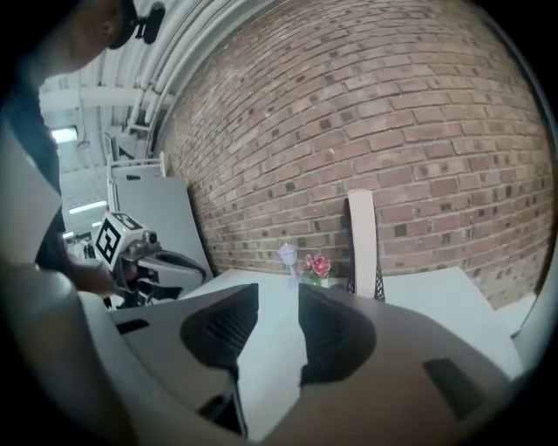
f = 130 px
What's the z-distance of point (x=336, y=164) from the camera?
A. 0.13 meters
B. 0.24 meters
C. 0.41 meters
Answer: C. 0.41 meters
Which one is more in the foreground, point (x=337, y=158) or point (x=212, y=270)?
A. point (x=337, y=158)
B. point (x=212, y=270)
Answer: A. point (x=337, y=158)
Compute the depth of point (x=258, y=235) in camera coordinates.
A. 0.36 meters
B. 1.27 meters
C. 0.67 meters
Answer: C. 0.67 meters
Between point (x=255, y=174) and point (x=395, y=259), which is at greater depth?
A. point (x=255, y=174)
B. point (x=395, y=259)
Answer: A. point (x=255, y=174)
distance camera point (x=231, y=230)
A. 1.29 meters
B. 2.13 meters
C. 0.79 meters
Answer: C. 0.79 meters
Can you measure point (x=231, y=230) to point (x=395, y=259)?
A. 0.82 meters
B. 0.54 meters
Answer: A. 0.82 meters
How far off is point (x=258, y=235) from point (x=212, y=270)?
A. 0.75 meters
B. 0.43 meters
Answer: A. 0.75 meters
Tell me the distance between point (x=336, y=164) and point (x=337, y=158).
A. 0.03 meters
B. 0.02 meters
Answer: B. 0.02 meters
